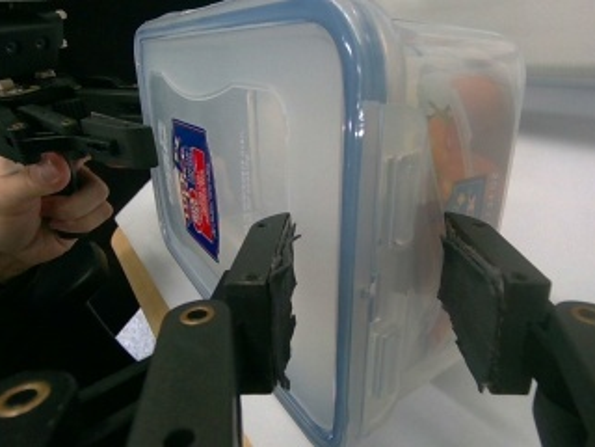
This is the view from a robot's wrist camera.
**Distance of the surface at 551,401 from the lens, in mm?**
Estimated at 62 millimetres.

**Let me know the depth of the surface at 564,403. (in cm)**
5.9 centimetres from the camera.

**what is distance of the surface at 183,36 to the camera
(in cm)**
Roughly 18.3 centimetres from the viewpoint.

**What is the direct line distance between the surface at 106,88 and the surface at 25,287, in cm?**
Estimated: 19.4 centimetres.

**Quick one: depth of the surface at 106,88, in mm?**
It's 286 millimetres away.

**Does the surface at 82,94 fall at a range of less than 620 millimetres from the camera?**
Yes

